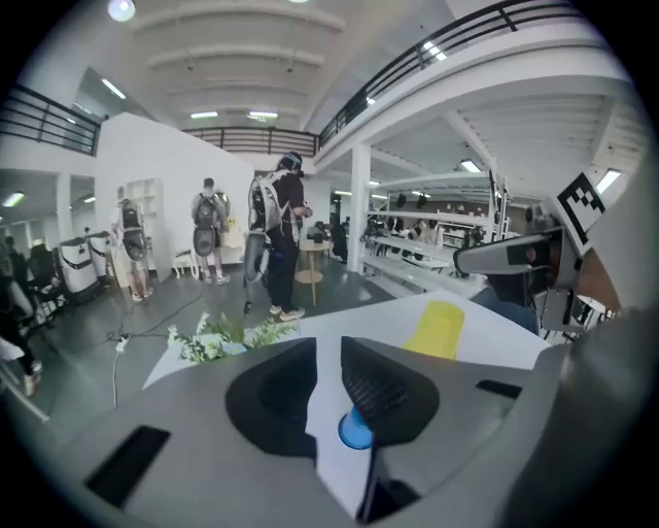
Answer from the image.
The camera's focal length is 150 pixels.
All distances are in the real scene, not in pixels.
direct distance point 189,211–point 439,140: 5.06 m.
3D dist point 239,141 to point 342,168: 3.32 m.
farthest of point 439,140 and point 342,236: Point 342,236.
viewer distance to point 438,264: 2.48 m.
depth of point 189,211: 2.45 m.
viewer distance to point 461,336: 0.38 m.
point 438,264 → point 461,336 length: 2.63 m.
